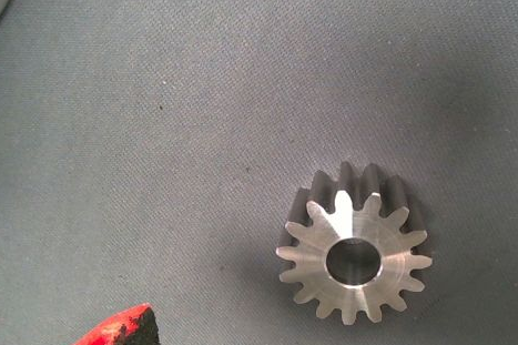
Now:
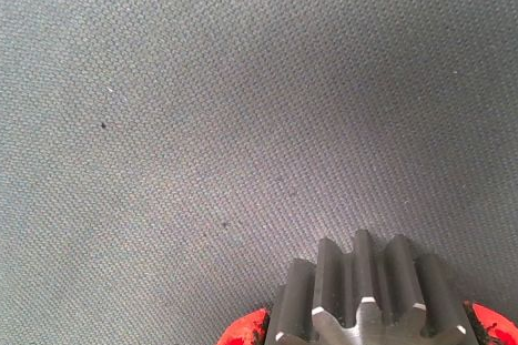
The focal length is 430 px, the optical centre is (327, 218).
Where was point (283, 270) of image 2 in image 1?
[291, 199]
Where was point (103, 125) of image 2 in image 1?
[161, 107]
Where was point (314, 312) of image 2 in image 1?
[308, 204]
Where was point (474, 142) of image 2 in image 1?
[411, 89]
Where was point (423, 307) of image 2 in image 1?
[378, 195]
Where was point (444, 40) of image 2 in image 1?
[379, 22]
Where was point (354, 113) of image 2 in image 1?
[326, 79]
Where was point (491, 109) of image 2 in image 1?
[419, 64]
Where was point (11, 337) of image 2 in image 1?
[104, 274]
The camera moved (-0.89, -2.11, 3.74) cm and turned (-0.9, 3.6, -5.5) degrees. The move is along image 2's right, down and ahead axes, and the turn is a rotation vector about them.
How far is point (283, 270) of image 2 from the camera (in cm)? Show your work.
In image 1: (291, 199)
Lens distortion: small
With the camera's turn undone = (291, 199) rotated by (0.9, -3.6, 5.5) degrees = (266, 187)
Parallax in y = 187 - 270 = -83 px
Pixels from centre = 187 - 218 = -31 px
Depth = (focal length * move down - pixels from centre * move ahead) / parallax = (430 * (-2.11) - (-31) * 3.74) / (-83) = (-907.3 - (-115.94)) / (-83) = -791.36 / (-83) = 9.5 cm
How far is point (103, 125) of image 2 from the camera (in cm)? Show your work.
In image 1: (161, 107)
Lens distortion: small
With the camera's turn undone = (161, 107) rotated by (0.9, -3.6, 5.5) degrees = (141, 80)
Parallax in y = 80 - 125 = -45 px
Pixels from centre = 80 - 218 = -138 px
Depth = (focal length * move down - pixels from centre * move ahead) / parallax = (430 * (-2.11) - (-138) * 3.74) / (-45) = (-907.3 - (-516.12)) / (-45) = -391.18 / (-45) = 8.7 cm
